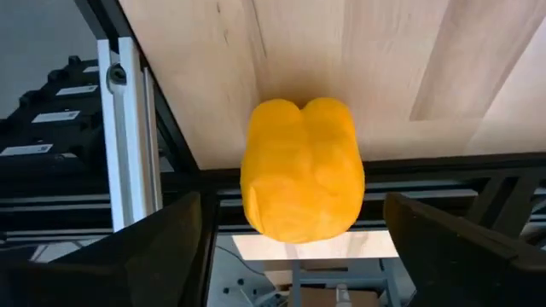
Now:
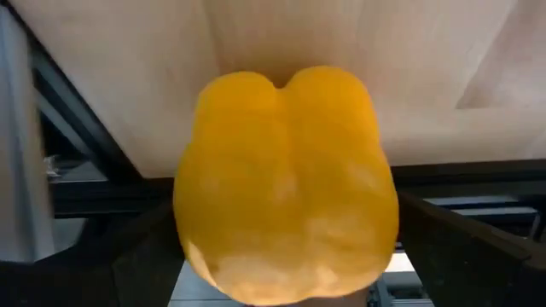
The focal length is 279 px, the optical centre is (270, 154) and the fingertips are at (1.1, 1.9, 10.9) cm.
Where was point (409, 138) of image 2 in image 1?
[378, 140]
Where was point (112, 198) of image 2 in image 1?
[179, 184]
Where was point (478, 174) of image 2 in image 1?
[431, 166]
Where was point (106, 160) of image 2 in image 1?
[177, 157]
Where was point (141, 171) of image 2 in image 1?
[198, 165]
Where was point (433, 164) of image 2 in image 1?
[399, 159]
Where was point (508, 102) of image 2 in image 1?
[441, 117]
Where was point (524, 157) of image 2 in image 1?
[461, 154]
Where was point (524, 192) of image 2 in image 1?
[462, 177]
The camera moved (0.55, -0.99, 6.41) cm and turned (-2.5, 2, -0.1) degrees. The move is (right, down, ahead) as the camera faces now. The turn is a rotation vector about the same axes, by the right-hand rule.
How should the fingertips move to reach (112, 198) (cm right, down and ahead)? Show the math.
Match in image 1: (179, 184)
Lens distortion: small
Corrected for the turn = (179, 184) rotated by (2.5, -2, 0.1) degrees = (168, 172)
Parallax in x = 168 - 112 = 56 px
Pixels from centre = 168 - 270 = -102 px
Depth = (focal length * move right - pixels from centre * move ahead) / parallax = (279 * 0.55 - (-102) * 6.41) / 56 = (153.45 - (-653.82)) / 56 = 807.27 / 56 = 14.4 cm
Right of the camera = (x - centre x) * depth / focal length = (112 - 270) * 14.4 / 279 = -8.2 cm
Down from the camera = (y - centre y) * depth / focal length = (198 - 154) * 14.4 / 279 = 2.3 cm
From the fingertips = (right, down, depth) - fingertips = (-8.2, 2.3, 14.4) - (1.1, 1.9, 10.9) = (-9.3, 0.4, 3.5) cm
Between the fingers? no
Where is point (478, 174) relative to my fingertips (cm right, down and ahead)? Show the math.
Match in image 1: (431, 166)
Lens distortion: small
Corrected for the turn = (431, 166) rotated by (2.5, -2, 0.1) degrees = (418, 154)
Parallax in x = 418 - 478 = -60 px
Pixels from centre = 418 - 270 = 148 px
Depth = (focal length * move right - pixels from centre * move ahead) / parallax = (279 * 0.55 - 148 * 6.41) / (-60) = (153.45 - 948.68) / (-60) = -795.23 / (-60) = 13.3 cm
Right of the camera = (x - centre x) * depth / focal length = (478 - 270) * 13.3 / 279 = 9.9 cm
Down from the camera = (y - centre y) * depth / focal length = (174 - 154) * 13.3 / 279 = 1.0 cm
From the fingertips = (right, down, depth) - fingertips = (9.9, 1.0, 13.3) - (1.1, 1.9, 10.9) = (8.8, -0.9, 2.4) cm
Between the fingers? no
